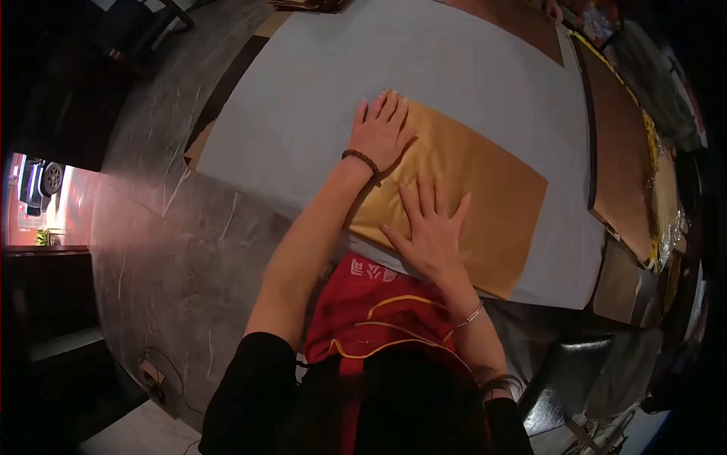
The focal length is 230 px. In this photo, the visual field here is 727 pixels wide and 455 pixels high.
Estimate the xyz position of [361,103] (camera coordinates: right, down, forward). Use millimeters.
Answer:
(-2, -208, 348)

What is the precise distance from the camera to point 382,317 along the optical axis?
431 mm

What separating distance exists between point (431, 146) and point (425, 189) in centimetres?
7.5

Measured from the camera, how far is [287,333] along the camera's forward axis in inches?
8.93

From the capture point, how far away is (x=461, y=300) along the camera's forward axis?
292 millimetres

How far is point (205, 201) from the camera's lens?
0.901m

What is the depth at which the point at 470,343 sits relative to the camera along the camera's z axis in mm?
275

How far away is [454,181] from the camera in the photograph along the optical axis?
346 millimetres

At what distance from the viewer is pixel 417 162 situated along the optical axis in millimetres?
352

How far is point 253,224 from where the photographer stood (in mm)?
875

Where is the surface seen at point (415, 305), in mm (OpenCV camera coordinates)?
(105, 154, 441)

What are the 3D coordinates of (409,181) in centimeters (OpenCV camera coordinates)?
(7.2, -7.2, 35.0)

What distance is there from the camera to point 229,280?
0.890 m
